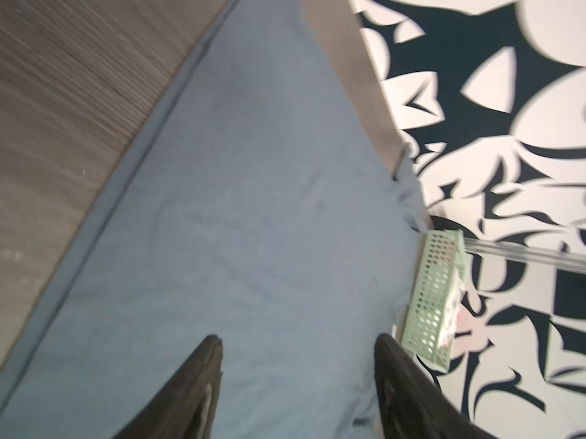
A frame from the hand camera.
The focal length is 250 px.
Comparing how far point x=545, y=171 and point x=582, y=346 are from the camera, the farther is point x=582, y=346.
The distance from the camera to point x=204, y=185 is 19.9 cm.
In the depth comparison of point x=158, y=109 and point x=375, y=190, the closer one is point x=158, y=109.
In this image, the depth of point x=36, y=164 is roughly 13.1 cm.
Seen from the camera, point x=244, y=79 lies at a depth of 21.4 cm.
